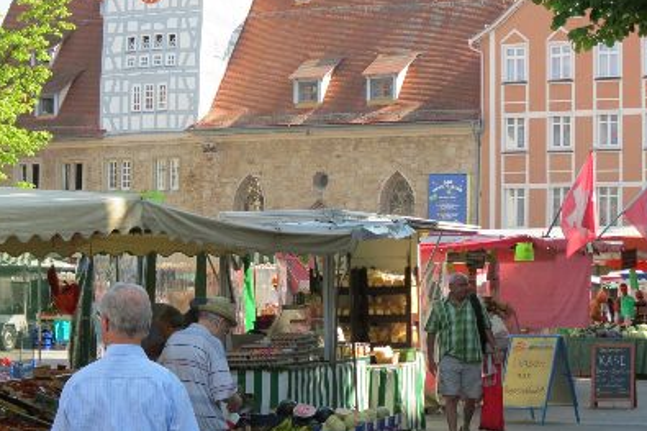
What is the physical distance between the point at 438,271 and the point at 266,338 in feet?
19.0

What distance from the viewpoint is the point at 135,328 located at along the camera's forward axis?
580 cm

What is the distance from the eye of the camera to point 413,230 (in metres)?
18.2

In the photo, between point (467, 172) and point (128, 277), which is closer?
point (128, 277)

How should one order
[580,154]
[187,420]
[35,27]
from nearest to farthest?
[187,420]
[35,27]
[580,154]

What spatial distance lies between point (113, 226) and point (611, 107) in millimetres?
45111

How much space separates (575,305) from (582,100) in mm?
28528

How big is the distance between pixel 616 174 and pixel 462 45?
8034 millimetres

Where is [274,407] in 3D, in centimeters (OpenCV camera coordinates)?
(-45, 174, 1471)

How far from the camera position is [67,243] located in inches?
534

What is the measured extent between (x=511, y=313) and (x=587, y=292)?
3.45 meters

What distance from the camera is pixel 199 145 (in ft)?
200

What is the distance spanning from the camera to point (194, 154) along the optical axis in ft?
200

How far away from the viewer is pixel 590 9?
15946 millimetres

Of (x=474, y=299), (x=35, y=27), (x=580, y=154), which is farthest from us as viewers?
(x=580, y=154)

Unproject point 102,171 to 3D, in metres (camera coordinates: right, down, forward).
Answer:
(-8.54, -1.71, 62.34)

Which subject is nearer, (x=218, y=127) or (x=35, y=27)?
(x=35, y=27)

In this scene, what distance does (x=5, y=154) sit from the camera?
108 feet

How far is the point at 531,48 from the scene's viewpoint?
54.9 metres

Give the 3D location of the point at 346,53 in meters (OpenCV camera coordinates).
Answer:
(0.86, -6.09, 60.78)

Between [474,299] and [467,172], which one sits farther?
[467,172]

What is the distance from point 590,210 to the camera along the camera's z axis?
24.8 metres

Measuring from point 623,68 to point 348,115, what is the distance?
33.5 feet
